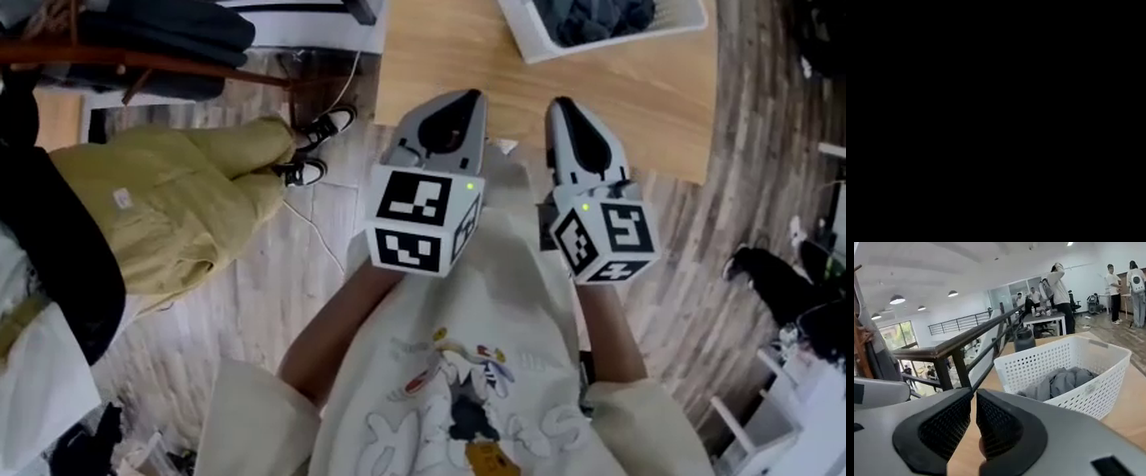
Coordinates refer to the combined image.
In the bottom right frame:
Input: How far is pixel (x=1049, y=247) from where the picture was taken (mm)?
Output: 3816 mm
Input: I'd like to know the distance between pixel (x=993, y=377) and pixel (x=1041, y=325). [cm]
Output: 331.2 cm
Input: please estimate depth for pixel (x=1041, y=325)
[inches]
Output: 140.2 in
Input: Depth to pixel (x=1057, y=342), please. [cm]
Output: 44.7 cm
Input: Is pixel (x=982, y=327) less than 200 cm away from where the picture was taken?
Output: yes
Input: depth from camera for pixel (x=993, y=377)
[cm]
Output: 70.2 cm
